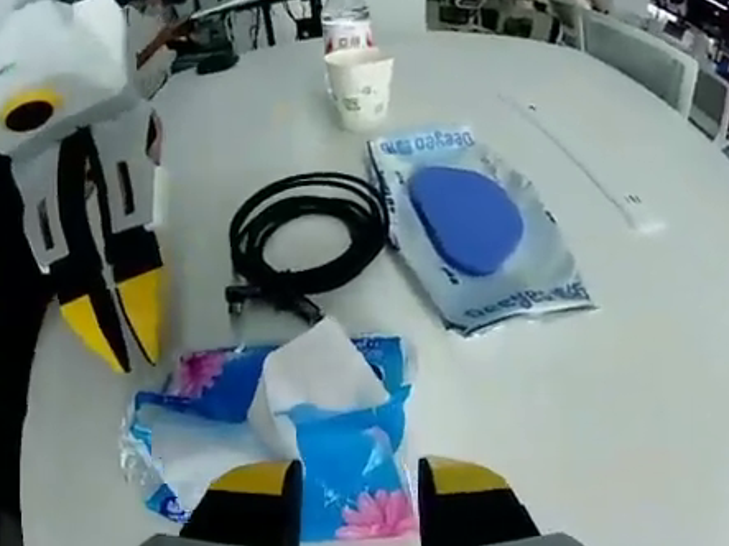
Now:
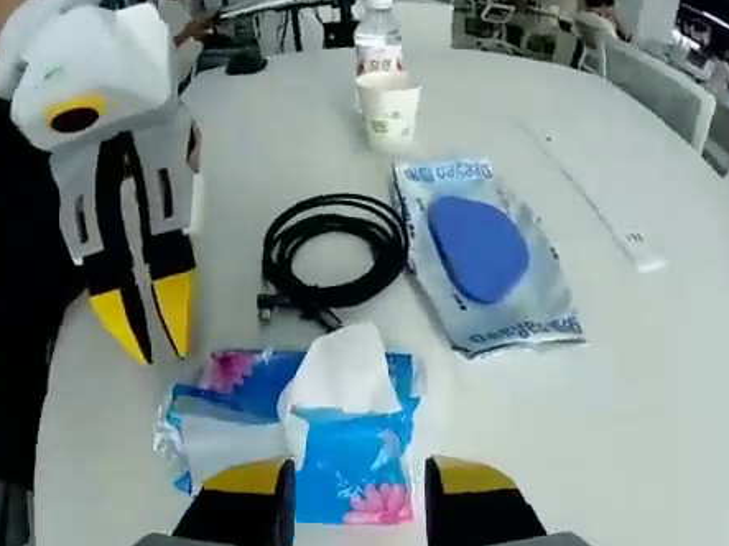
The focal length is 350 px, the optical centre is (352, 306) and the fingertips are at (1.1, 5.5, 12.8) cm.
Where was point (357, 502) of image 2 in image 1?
[351, 515]
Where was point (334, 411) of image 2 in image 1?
[316, 411]
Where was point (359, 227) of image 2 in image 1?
[335, 207]
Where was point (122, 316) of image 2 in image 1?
[94, 323]
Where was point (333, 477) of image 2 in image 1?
[320, 489]
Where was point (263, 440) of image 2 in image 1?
[245, 446]
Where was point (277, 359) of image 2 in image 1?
[248, 356]
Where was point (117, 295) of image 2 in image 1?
[87, 301]
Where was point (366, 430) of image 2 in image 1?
[352, 428]
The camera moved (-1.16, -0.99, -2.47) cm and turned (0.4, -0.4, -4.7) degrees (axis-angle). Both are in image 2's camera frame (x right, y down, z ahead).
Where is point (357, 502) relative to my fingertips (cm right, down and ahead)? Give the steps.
Match in image 1: (351, 515)
Lens distortion: too large to triangulate
Estimated depth ~ 16.3 cm
Right of the camera ~ 0.3 cm
Down from the camera ~ 10.3 cm
Offset = (right, down, depth) - fingertips = (0.3, 10.3, 16.3) - (1.1, 5.5, 12.8) = (-0.8, 4.8, 3.5) cm
Is that point where the fingertips would close? no
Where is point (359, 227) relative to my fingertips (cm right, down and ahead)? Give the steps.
Match in image 1: (335, 207)
Lens distortion: too large to triangulate
Estimated depth ~ 29.1 cm
Right of the camera = (x - centre x) * depth / focal length = (359 - 352) * 29.1 / 350 = 0.6 cm
Down from the camera = (y - centre y) * depth / focal length = (227 - 306) * 29.1 / 350 = -6.6 cm
Offset = (right, down, depth) - fingertips = (0.6, -6.6, 29.1) - (1.1, 5.5, 12.8) = (-0.5, -12.1, 16.3) cm
Is that point where the fingertips would close? no
